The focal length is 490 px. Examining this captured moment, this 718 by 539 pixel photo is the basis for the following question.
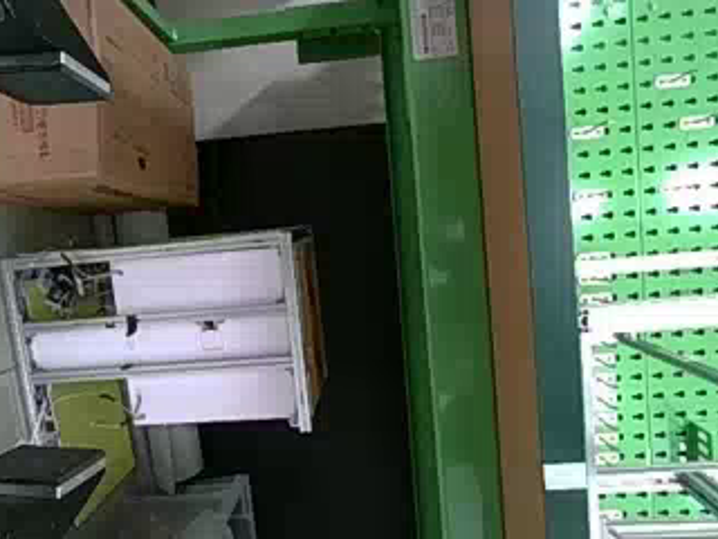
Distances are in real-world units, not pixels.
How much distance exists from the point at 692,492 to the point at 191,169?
3.384ft

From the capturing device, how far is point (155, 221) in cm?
115.9

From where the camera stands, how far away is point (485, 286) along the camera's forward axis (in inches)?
18.20

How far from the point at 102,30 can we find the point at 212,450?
1.01 meters

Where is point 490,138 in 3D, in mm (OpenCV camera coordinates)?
(114, -114, 427)

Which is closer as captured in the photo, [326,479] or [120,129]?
[120,129]

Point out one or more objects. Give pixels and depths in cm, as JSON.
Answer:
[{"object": "short pale strip", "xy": [566, 477], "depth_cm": 34.2}]

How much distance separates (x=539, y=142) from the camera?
1.077 ft

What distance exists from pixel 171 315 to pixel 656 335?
1.12 meters

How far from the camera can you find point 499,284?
43.4 centimetres

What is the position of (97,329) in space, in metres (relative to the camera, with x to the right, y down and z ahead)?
(-0.480, 0.109, 0.862)

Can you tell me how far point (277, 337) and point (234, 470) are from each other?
60.6 centimetres

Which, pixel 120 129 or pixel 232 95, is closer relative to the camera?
pixel 120 129

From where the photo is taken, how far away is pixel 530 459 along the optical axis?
0.39 m

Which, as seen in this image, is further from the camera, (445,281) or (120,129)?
(120,129)

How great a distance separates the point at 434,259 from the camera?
0.46 metres

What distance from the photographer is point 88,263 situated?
35.04 inches

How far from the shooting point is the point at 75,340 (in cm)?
86.8
